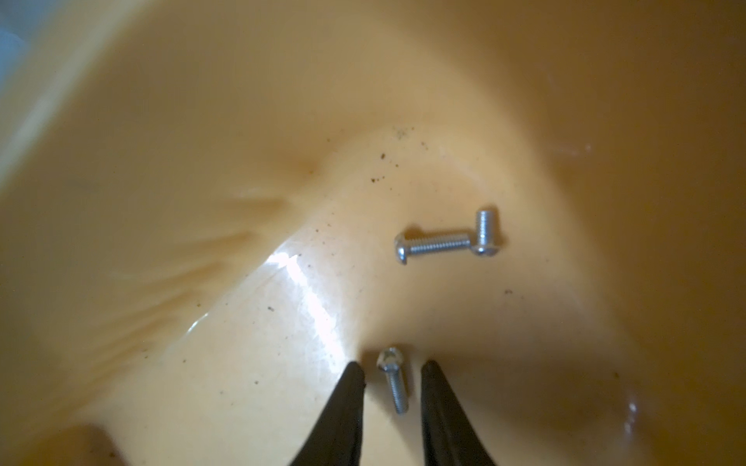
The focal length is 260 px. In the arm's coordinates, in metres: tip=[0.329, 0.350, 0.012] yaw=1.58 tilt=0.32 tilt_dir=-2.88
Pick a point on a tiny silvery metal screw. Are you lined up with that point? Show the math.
Tiny silvery metal screw: at (389, 358)
Going straight down, the gripper lands at: (389, 381)
Offset right in the picture ~ 0.000 m
Offset up in the picture ~ 0.011 m
Picture right, in the arm's axes = (cos(yaw), sin(yaw)) = (cos(1.58), sin(1.58)) = (-0.009, 1.000)
Picture up, in the arm's axes = (-sin(yaw), cos(yaw)) = (-1.000, -0.009)
Move = offset right * picture right + offset up * picture up = 0.000 * (-0.009, 1.000) + 0.011 * (-1.000, -0.009) = (-0.011, 0.000) m
Goal = tip + move = (0.329, 0.350) + (-0.011, 0.000) = (0.318, 0.350) m
Distance to move = sqrt((-0.011)**2 + 0.000**2) = 0.011 m
Lined up (within 0.02 m)? 0.011 < 0.02, so yes
